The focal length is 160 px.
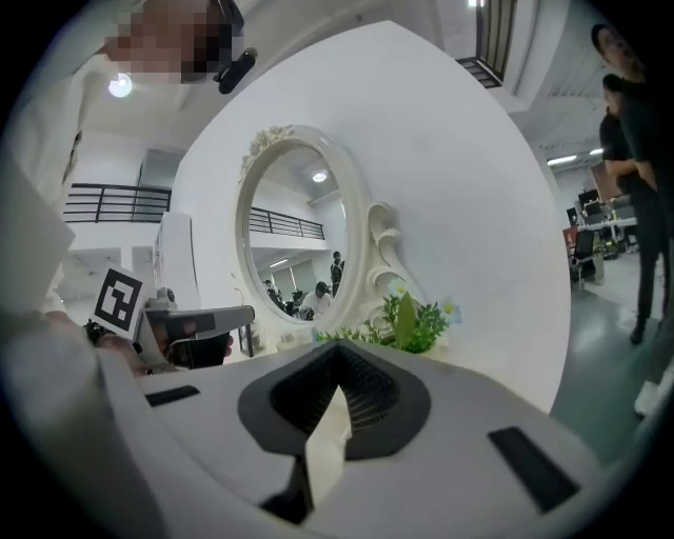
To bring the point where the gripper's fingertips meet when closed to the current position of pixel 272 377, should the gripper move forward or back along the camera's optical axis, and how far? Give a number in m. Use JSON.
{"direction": "back", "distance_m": 0.048}

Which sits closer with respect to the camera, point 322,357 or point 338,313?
point 322,357

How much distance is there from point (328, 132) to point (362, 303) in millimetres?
467

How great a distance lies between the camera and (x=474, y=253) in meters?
0.256

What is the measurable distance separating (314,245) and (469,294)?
1.305 ft

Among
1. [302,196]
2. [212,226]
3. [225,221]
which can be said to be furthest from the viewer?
[212,226]

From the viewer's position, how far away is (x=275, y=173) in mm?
512

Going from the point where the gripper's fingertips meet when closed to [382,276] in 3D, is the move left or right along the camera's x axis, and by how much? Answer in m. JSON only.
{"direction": "right", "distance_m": 0.091}

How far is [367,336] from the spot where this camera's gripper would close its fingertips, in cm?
16.0

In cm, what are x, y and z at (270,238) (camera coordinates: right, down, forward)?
(-25.5, -9.6, 54.9)

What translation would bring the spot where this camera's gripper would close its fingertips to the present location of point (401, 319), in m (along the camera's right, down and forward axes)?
(0.094, 0.025, 0.104)

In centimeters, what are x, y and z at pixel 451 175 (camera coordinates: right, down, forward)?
(22.8, -18.3, 26.2)

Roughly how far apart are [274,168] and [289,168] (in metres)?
0.085

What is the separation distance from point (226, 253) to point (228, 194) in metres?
0.293

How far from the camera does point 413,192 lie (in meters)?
0.299

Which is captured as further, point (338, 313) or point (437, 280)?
point (338, 313)

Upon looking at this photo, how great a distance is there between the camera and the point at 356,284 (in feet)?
1.074

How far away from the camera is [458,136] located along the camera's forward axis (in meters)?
0.243

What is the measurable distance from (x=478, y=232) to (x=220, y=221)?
1009mm

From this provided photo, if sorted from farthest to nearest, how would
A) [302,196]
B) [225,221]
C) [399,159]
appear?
[225,221] → [302,196] → [399,159]

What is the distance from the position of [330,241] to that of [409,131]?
33.7 centimetres

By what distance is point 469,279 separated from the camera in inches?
10.35

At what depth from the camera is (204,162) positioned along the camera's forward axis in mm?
939

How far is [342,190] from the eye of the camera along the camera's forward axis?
0.329 m

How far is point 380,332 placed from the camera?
0.248m

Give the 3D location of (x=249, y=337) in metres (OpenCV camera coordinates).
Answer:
(-0.332, 0.266, 0.505)

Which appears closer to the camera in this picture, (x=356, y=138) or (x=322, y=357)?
(x=322, y=357)
